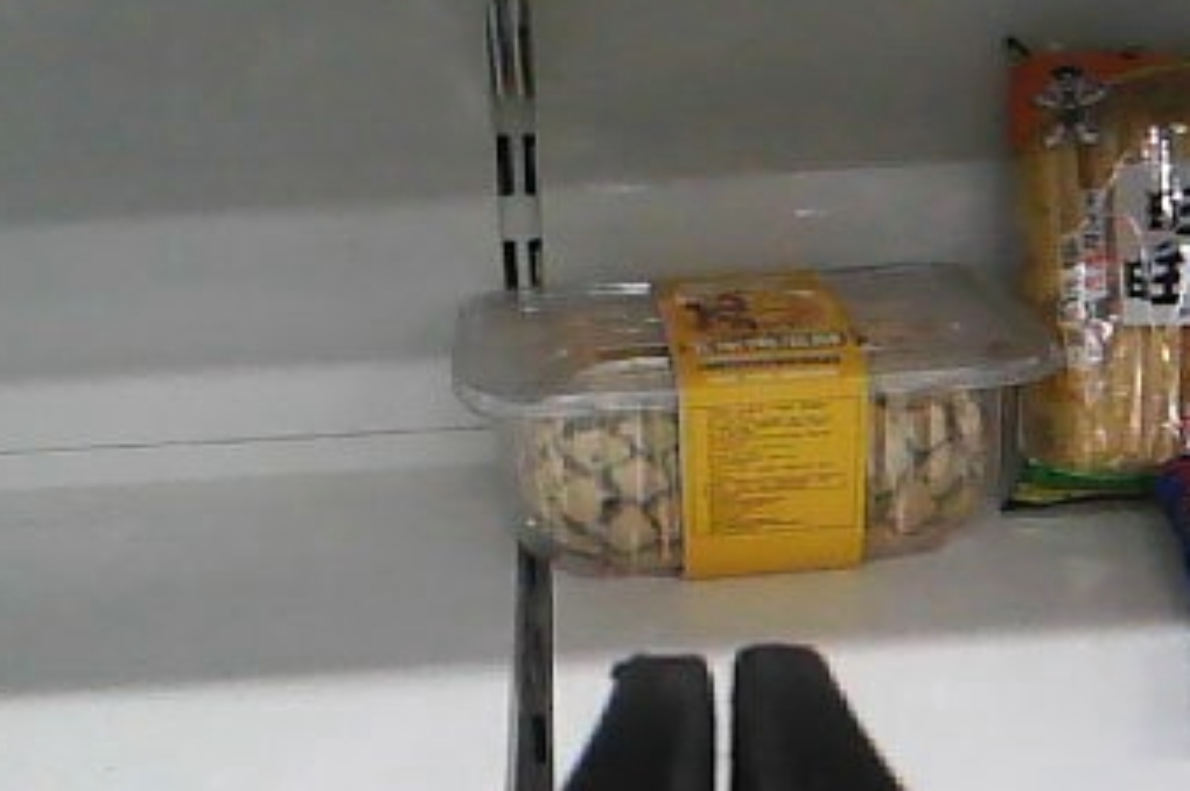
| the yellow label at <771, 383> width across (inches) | 3 |
